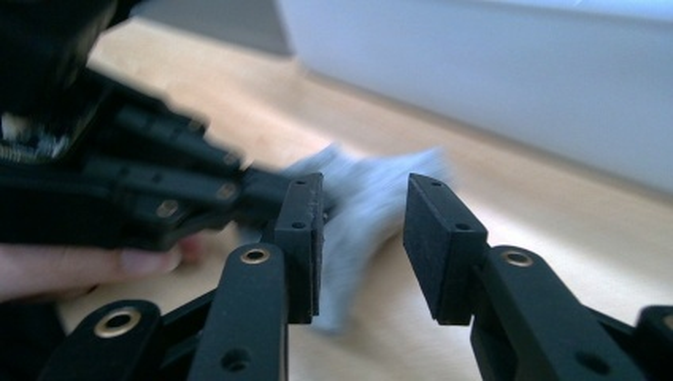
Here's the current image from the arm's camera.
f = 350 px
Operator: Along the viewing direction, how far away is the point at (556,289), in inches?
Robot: Roughly 2.3 inches
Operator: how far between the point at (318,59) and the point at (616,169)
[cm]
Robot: Roughly 18.3 centimetres
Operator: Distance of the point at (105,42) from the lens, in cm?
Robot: Roughly 38.2 centimetres
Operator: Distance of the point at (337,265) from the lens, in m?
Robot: Roughly 0.135 metres
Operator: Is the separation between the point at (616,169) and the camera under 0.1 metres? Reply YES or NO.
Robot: NO
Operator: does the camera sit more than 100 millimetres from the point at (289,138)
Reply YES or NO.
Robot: YES
